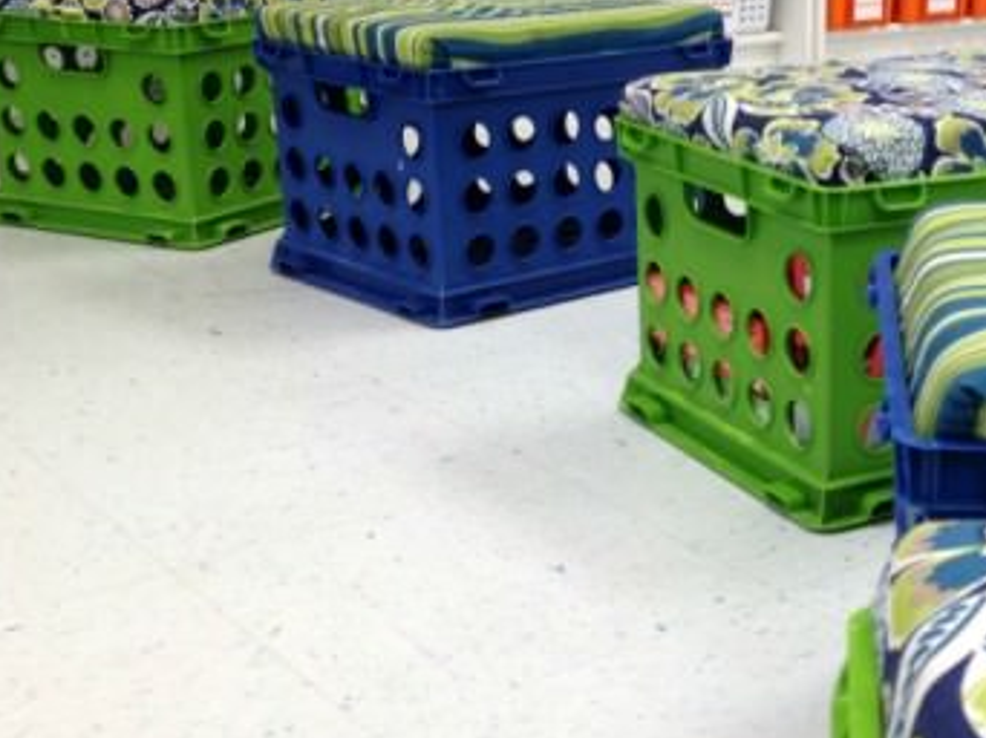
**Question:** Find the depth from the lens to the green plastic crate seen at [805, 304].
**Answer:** The green plastic crate seen at [805, 304] sits 197.0 centimeters from the camera.

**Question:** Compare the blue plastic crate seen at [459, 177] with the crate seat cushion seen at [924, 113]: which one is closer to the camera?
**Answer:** Between the blue plastic crate seen at [459, 177] and the crate seat cushion seen at [924, 113], the one more in the foreground is the crate seat cushion.

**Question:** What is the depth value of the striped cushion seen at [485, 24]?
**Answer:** Seen from the camera, the striped cushion seen at [485, 24] lies at a depth of 236.9 centimeters.

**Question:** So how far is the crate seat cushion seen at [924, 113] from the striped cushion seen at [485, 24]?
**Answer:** The crate seat cushion seen at [924, 113] and the striped cushion seen at [485, 24] are 56.3 centimeters apart.

